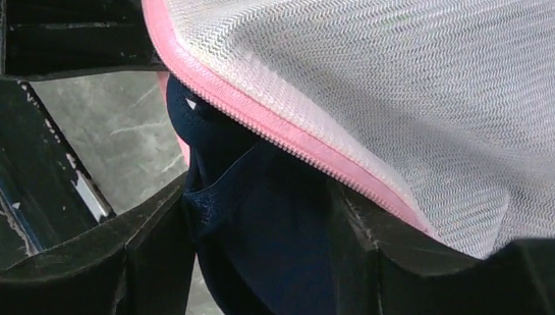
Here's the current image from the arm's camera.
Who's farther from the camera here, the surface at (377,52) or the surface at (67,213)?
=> the surface at (67,213)
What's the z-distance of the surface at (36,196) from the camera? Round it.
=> about 29 cm
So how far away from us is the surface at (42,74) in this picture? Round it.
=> about 18 cm
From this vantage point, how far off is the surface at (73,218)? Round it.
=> about 28 cm
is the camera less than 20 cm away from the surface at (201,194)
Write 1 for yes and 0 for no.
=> 1
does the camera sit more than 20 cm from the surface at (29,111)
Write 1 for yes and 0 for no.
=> 1
